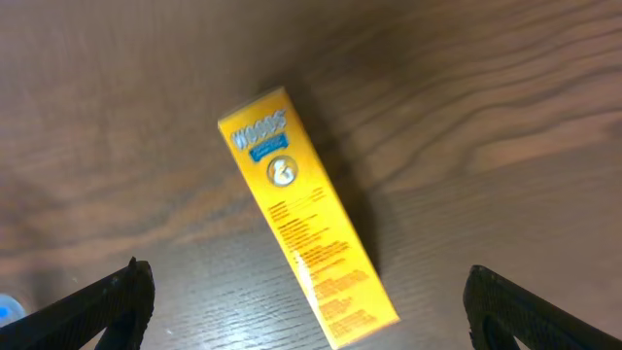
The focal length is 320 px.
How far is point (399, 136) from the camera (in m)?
0.227
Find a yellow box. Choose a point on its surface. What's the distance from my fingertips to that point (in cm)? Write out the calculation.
Where the fingertips would meet: pixel (307, 289), depth ≈ 9.5 cm
Yellow box: pixel (268, 142), depth ≈ 16.9 cm
Ahead = object depth - fingertip depth = 16.9 - 9.5 = 7.4 cm
Right of the fingertips ≈ -2.1 cm
Down from the fingertips ≈ -5.2 cm
Distance = √(ahead² + right² + down²) = √(7.4² + (-2.1)² + (-5.2)²) = 9.3 cm
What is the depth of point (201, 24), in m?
0.230
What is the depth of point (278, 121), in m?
0.169
